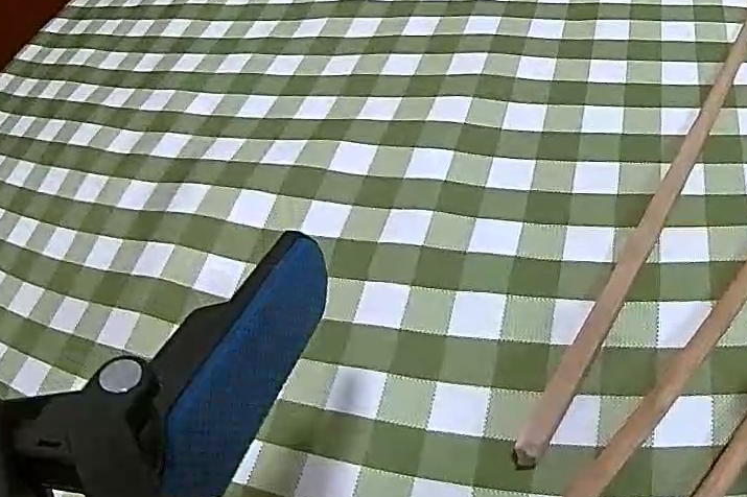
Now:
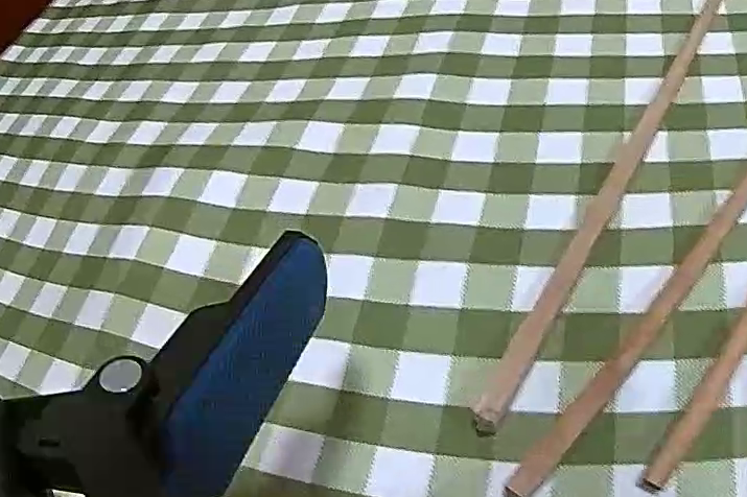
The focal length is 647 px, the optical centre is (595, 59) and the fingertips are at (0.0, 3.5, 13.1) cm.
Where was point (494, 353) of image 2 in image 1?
[534, 386]
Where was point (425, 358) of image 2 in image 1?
[464, 390]
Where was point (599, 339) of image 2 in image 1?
[638, 374]
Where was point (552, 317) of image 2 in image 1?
[592, 351]
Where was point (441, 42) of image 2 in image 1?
[475, 63]
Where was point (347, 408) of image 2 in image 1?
[383, 439]
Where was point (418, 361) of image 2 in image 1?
[456, 393]
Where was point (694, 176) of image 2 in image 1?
[731, 211]
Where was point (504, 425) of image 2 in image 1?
[543, 458]
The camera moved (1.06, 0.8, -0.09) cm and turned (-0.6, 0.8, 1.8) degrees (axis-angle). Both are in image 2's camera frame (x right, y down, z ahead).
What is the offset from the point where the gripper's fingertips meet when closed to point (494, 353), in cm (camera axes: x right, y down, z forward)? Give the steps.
In image 1: (534, 386)
Lens distortion: too large to triangulate
Estimated depth ≈ 15.5 cm
Right of the camera ≈ -2.6 cm
Down from the camera ≈ 7.7 cm
From the fingertips = (right, down, depth) - fingertips = (-2.6, 7.7, 15.5) - (0.0, 3.5, 13.1) = (-2.6, 4.2, 2.4) cm
Between the fingers? no
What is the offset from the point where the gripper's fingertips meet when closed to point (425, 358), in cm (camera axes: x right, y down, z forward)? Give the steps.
In image 1: (464, 390)
Lens distortion: too large to triangulate
Estimated depth ≈ 15.3 cm
Right of the camera ≈ -4.5 cm
Down from the camera ≈ 7.9 cm
From the fingertips = (right, down, depth) - fingertips = (-4.5, 7.9, 15.3) - (0.0, 3.5, 13.1) = (-4.5, 4.4, 2.2) cm
Between the fingers? no
